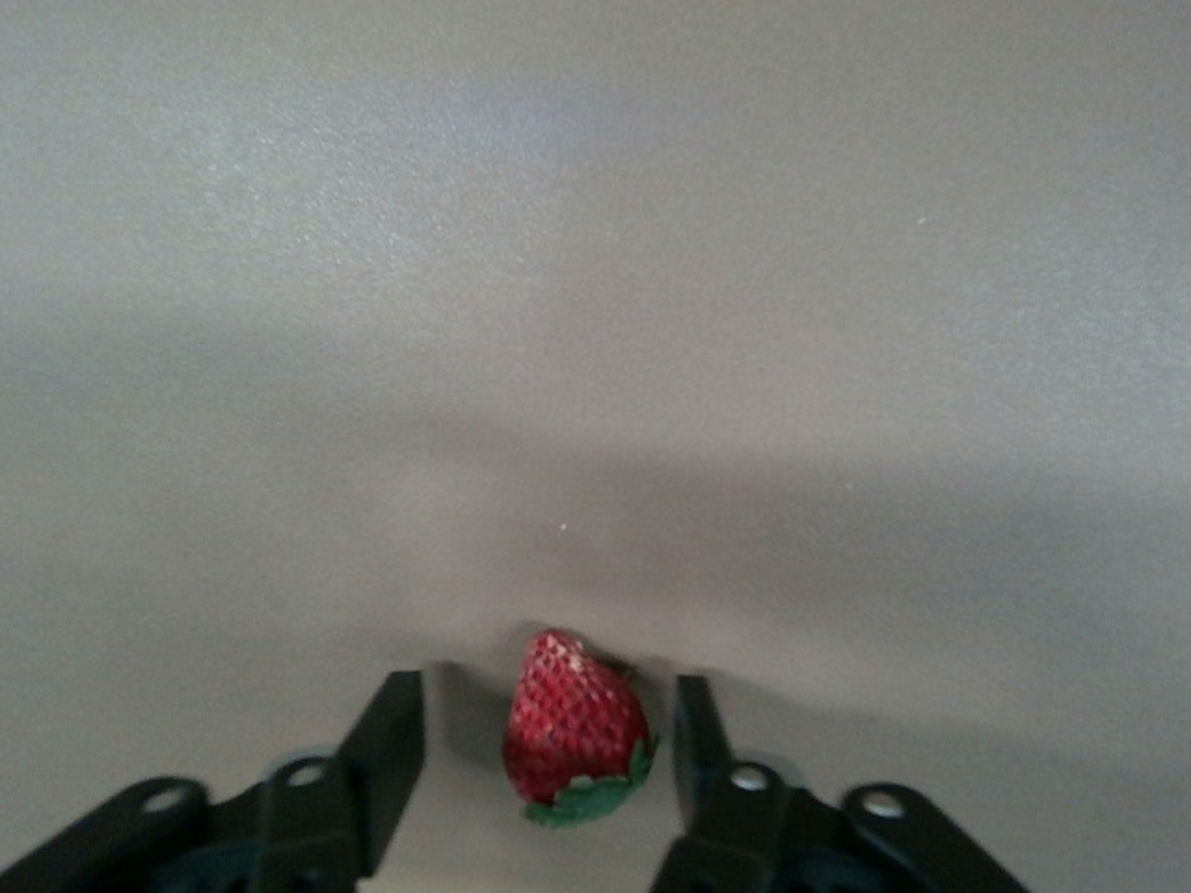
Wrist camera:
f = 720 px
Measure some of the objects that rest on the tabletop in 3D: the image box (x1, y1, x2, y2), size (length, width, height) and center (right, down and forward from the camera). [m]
1. red strawberry: [502, 629, 655, 828], [0.033, 0.029, 0.023], [-0.005, 0.057, 0.152] m

